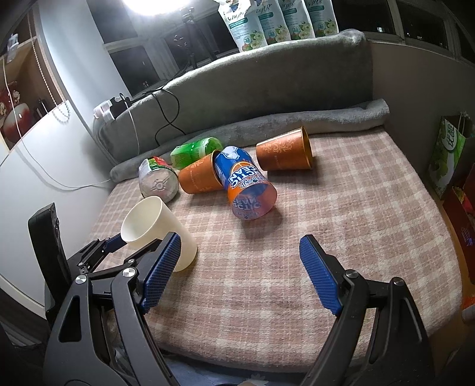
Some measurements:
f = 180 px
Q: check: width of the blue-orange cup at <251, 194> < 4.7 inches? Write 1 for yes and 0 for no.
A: 1
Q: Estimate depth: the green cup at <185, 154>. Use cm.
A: Around 38.1 centimetres.
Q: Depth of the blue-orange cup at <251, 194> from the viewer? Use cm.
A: About 23.4 centimetres.
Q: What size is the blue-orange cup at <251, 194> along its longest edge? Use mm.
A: It measures roughly 121 millimetres.
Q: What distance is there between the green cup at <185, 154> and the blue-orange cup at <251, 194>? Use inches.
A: Somewhere around 8.4 inches.
